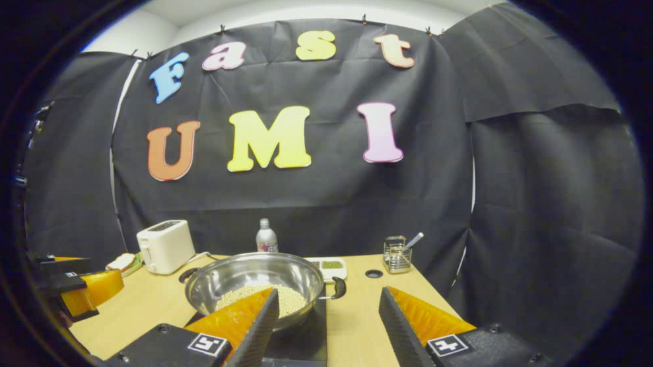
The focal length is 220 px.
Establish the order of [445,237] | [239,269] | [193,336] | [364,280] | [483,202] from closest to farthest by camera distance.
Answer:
[193,336] < [239,269] < [364,280] < [483,202] < [445,237]

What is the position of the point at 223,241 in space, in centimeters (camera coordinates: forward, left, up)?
(84.3, 46.7, -28.5)

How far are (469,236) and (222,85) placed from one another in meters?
1.44

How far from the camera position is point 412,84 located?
2.787 feet

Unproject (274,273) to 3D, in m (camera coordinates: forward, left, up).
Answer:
(0.427, 0.117, -0.226)

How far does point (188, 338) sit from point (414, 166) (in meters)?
0.93

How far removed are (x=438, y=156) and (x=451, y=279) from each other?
701mm

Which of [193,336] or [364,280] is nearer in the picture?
[193,336]

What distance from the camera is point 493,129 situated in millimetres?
662

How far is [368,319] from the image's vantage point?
0.35 m

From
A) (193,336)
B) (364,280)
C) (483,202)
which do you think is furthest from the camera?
(483,202)

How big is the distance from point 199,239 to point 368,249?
78.2 cm

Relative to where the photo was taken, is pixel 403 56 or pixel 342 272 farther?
pixel 403 56

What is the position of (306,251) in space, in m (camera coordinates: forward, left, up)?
(0.868, 0.089, -0.328)

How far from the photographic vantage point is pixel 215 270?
389mm

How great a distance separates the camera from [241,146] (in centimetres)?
85.7

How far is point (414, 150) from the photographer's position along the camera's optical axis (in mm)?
858

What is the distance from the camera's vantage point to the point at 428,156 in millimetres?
851

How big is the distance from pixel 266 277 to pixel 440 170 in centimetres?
82.4

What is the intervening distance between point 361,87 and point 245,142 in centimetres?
58.7

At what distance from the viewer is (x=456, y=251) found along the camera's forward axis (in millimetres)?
834

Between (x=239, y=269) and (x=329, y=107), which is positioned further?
(x=329, y=107)

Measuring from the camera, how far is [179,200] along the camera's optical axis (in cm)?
81.4
